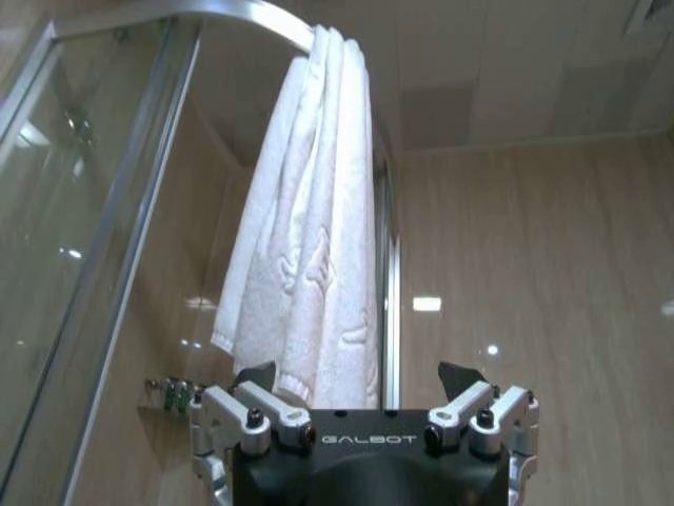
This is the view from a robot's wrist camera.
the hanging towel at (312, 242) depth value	554 millimeters
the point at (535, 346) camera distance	1206 millimeters
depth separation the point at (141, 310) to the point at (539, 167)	239 millimeters
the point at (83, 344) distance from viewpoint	551 millimeters
